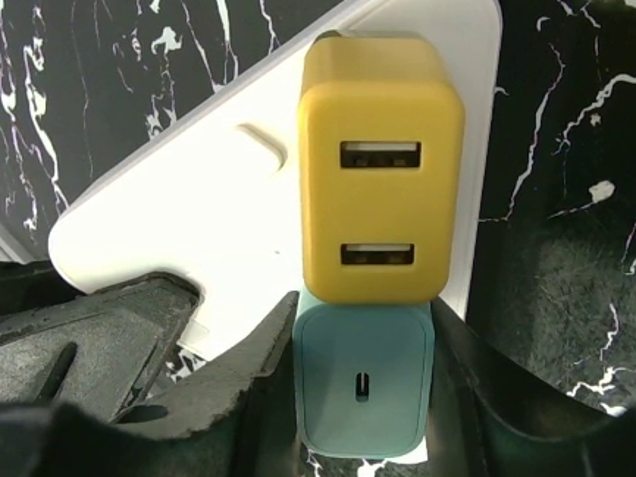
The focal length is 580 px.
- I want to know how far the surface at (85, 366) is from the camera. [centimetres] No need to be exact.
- 17 centimetres
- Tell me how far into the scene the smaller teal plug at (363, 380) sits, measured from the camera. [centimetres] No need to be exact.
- 12 centimetres
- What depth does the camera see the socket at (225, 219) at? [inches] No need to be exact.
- 6 inches
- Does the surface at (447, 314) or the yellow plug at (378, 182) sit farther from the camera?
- the surface at (447, 314)
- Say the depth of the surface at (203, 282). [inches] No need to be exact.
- 6 inches
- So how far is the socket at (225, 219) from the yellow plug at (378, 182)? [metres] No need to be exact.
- 0.07 metres
